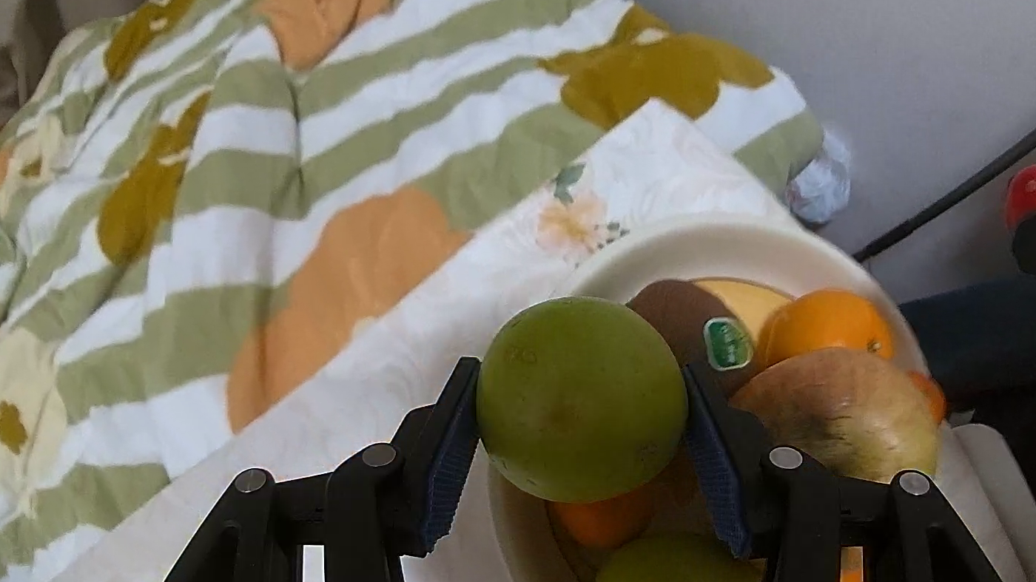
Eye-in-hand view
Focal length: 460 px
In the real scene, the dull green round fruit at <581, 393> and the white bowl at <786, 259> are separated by 14.3 centimetres, point to point.
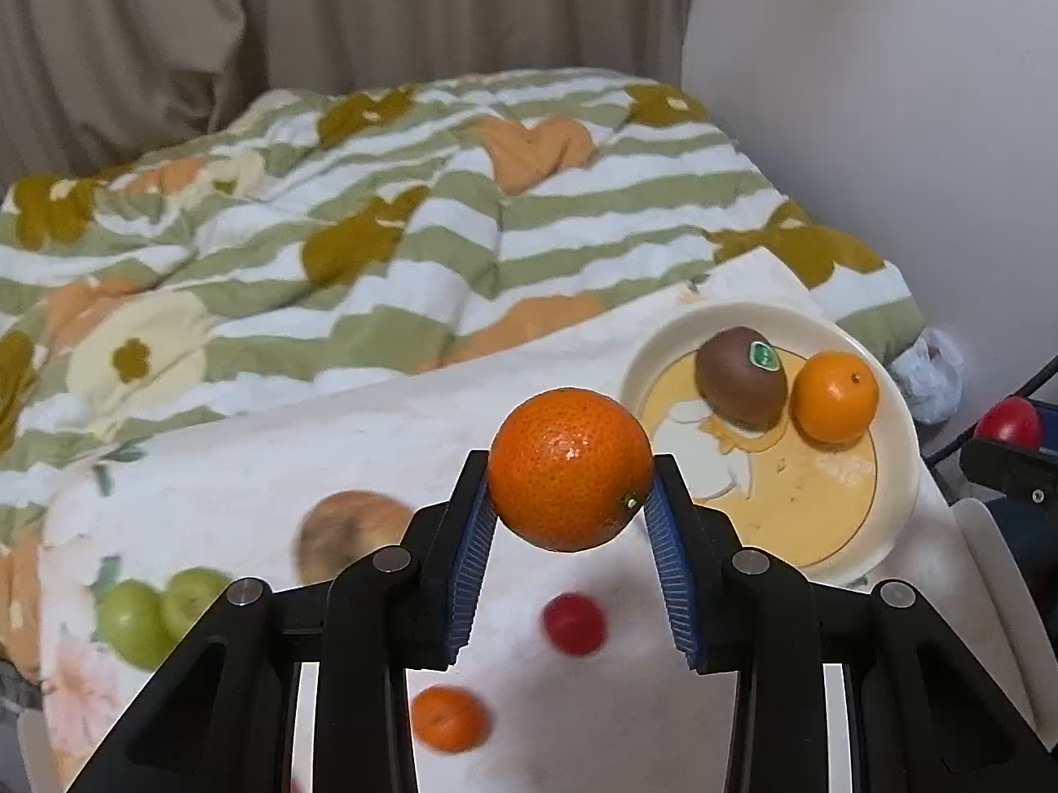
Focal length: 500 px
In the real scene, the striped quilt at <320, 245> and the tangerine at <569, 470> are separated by 65.6 centimetres, point to point.
